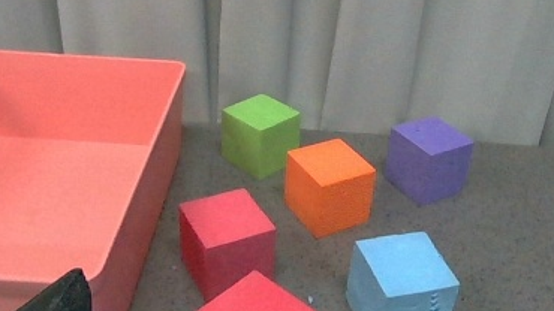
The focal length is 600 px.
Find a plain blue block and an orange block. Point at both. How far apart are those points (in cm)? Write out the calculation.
Plain blue block: pixel (403, 286), depth ≈ 42.2 cm
Orange block: pixel (330, 181), depth ≈ 52.7 cm
Offset across the image ≈ 8.6 cm
Depth offset = 52.7 - 42.2 = 10.5 cm
Straight-line distance = √(offset across the image² + depth offset²) = √(8.6² + 10.5²) = 13.6 cm
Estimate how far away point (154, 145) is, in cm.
49.7
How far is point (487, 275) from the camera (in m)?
0.524
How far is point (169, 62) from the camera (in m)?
0.617
